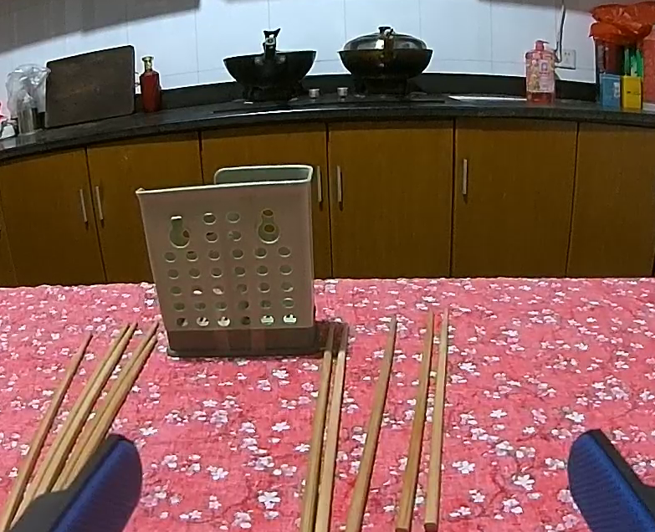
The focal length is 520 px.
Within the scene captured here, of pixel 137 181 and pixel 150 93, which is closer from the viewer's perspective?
pixel 137 181

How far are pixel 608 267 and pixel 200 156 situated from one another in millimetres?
1432

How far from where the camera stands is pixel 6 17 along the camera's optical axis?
183.2 centimetres

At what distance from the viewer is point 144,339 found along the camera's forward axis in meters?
0.45

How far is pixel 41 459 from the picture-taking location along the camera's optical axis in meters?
0.29

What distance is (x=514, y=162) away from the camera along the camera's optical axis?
1.52 meters

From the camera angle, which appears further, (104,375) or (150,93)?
(150,93)

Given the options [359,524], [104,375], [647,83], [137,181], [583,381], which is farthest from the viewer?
[647,83]

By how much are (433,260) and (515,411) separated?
132.9cm

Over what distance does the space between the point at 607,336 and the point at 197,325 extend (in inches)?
14.47

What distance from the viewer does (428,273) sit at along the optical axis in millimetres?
1651

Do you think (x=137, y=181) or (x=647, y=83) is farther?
(x=647, y=83)

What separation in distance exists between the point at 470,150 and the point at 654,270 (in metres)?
0.88

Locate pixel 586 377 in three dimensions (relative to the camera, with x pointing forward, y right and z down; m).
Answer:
(0.361, 0.203, 0.086)

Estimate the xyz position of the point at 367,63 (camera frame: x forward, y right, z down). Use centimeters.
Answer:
(164.7, 12.9, -68.6)

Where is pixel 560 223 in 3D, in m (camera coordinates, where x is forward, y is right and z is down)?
(1.590, 0.775, -0.149)

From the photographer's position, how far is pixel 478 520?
24.1 centimetres

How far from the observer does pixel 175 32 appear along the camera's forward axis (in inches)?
74.82

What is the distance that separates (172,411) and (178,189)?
0.16m

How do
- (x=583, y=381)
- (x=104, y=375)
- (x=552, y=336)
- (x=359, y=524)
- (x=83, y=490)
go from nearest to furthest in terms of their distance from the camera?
(x=83, y=490), (x=359, y=524), (x=583, y=381), (x=104, y=375), (x=552, y=336)

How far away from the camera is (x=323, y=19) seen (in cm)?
189.5

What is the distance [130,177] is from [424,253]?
3.166ft

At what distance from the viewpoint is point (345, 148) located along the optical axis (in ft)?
4.94
